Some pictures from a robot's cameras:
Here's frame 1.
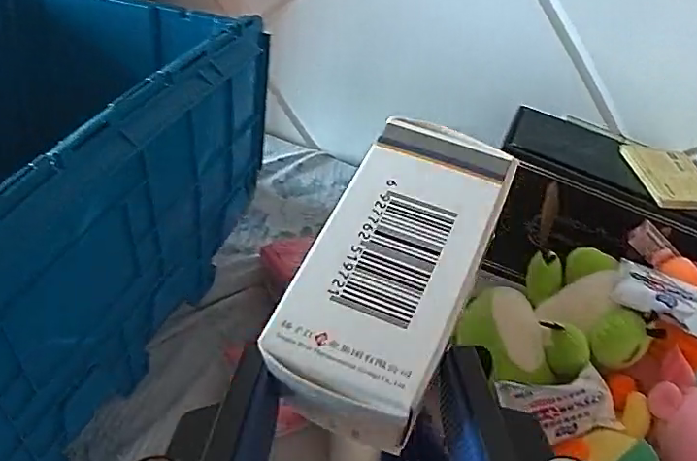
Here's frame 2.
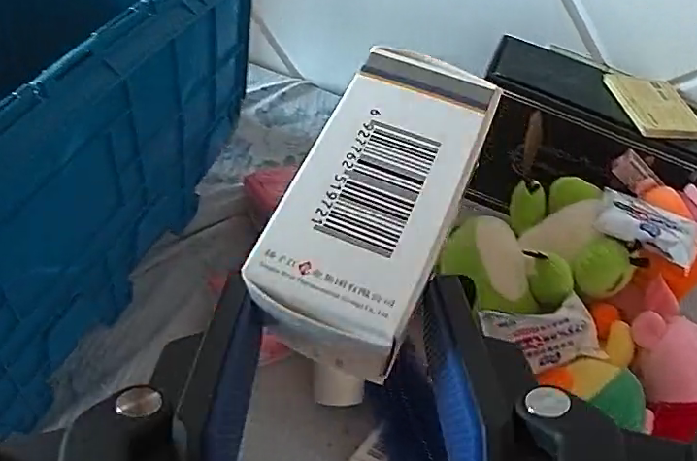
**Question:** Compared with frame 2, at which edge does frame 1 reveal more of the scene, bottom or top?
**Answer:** top

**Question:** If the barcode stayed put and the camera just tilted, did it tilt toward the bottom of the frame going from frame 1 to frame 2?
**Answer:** yes

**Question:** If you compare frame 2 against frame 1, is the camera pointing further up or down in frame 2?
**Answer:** down

